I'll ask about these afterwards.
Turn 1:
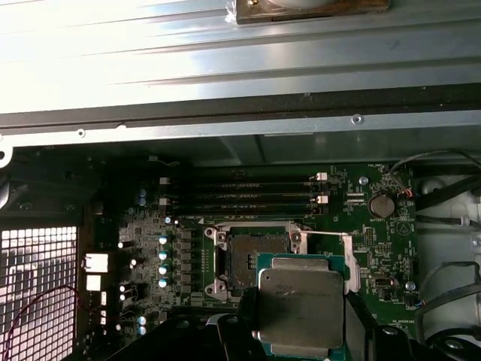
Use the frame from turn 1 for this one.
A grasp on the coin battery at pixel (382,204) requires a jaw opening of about two centimetres.
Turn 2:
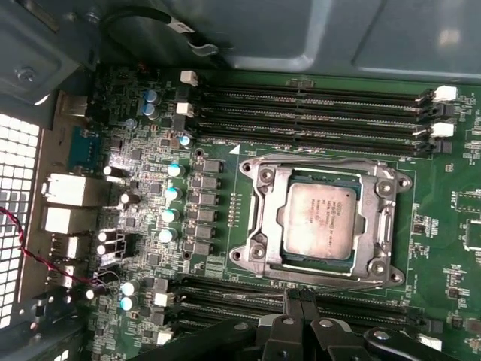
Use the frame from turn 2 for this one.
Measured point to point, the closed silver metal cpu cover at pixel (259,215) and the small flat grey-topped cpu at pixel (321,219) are four centimetres apart.
